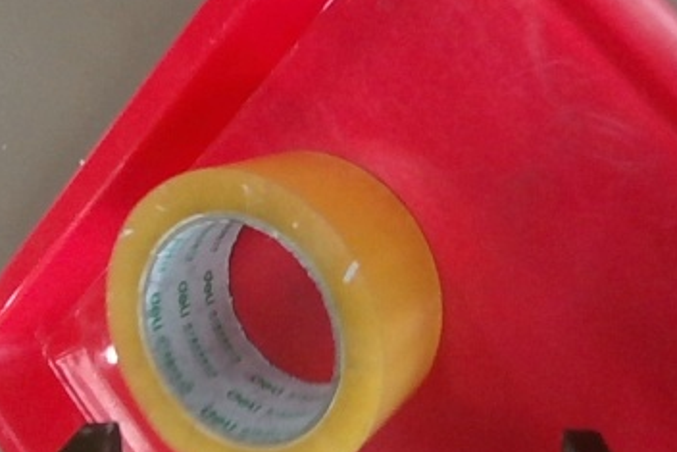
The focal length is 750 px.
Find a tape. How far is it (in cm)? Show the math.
Position in the image: (277, 316)
Edge pixels: (118, 355), (439, 291)
Size in pixels = sqrt((439 - 118)^2 + (355 - 291)^2) = 327 px
Real size: about 11.9 cm
Distance = focal length * real size / size in pixels = 750 * 11.9 / 327 = 27.3 cm
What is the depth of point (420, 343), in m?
0.25
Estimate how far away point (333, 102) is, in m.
0.28
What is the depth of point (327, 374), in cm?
29.3
